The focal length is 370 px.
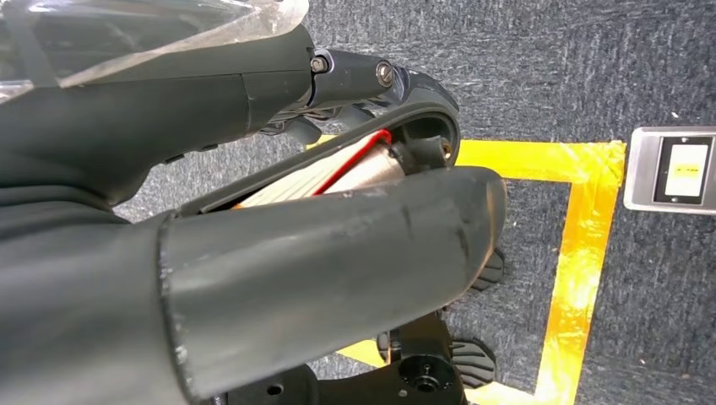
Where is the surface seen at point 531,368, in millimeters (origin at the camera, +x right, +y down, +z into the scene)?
(287, 280, 600)

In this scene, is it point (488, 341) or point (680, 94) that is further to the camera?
point (488, 341)

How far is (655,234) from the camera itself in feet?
1.620

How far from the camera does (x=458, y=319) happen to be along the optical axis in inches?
25.28

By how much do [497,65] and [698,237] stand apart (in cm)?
35.5

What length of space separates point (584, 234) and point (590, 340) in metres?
0.166

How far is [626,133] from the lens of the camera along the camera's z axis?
0.492 metres

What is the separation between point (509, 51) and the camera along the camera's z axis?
0.540 metres

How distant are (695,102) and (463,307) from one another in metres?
0.434

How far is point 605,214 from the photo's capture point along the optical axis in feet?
1.697

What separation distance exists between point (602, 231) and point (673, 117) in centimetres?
17.1

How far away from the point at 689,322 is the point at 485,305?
0.880 ft

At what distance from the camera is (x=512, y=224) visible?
0.578 meters

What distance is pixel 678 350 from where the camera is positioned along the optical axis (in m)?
0.506

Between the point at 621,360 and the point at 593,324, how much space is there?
6.4 cm

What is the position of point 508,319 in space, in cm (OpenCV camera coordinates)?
(25.0, 19.9, 60.4)

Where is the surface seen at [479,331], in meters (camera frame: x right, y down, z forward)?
(0.209, 0.228, 0.630)

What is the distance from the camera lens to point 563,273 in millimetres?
555

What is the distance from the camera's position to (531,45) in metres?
0.526
